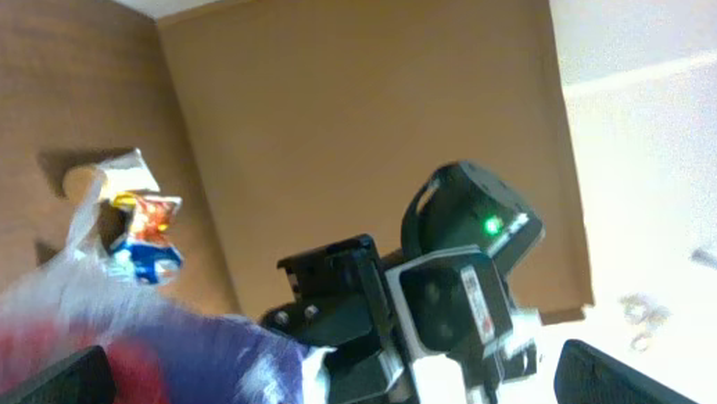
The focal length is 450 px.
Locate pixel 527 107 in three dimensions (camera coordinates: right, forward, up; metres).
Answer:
(0.345, 0.940, 0.193)

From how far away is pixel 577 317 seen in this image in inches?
40.34

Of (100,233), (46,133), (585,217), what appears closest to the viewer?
(46,133)

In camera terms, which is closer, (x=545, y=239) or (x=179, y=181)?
(x=179, y=181)

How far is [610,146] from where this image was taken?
1.613 m

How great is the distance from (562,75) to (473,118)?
0.191m

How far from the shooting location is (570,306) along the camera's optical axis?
102.0cm

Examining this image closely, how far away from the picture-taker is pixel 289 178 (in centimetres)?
100.3

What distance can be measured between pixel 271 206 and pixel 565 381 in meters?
0.956

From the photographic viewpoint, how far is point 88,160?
0.609m

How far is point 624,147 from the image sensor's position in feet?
5.286

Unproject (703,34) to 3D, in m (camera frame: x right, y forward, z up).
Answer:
(1.128, 1.525, 0.549)

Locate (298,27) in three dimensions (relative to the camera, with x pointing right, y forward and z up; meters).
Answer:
(-0.125, 0.933, 0.363)

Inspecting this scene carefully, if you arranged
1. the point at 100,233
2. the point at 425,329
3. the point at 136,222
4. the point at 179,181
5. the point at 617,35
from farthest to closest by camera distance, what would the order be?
the point at 617,35, the point at 179,181, the point at 136,222, the point at 100,233, the point at 425,329

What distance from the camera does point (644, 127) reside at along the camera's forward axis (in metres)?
1.593

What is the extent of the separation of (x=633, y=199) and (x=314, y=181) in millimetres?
1260

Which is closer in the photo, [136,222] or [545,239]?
[136,222]

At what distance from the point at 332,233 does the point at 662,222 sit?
1320 millimetres

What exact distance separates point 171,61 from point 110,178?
49.0 cm

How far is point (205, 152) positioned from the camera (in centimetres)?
100.1

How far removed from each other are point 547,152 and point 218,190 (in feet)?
2.359

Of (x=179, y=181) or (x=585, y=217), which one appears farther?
(x=585, y=217)

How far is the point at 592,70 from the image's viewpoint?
1565 mm
